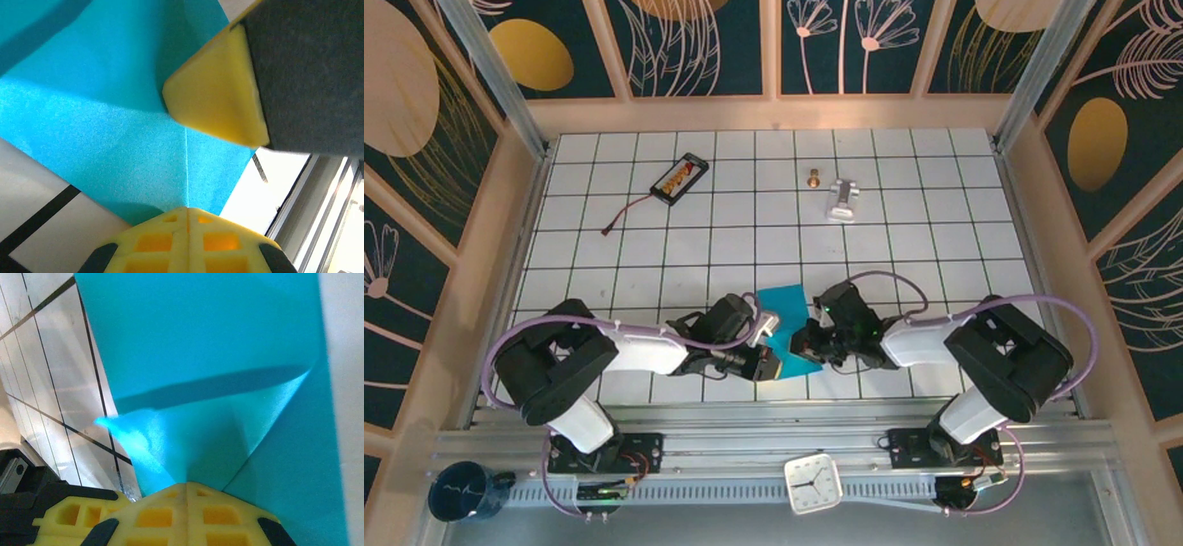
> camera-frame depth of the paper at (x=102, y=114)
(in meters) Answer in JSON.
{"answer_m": 0.072}
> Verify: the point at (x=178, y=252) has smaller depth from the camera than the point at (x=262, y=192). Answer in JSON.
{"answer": true}
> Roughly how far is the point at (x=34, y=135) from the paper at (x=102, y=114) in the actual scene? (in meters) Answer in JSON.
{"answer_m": 0.020}
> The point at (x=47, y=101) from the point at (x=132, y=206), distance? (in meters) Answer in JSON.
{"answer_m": 0.044}
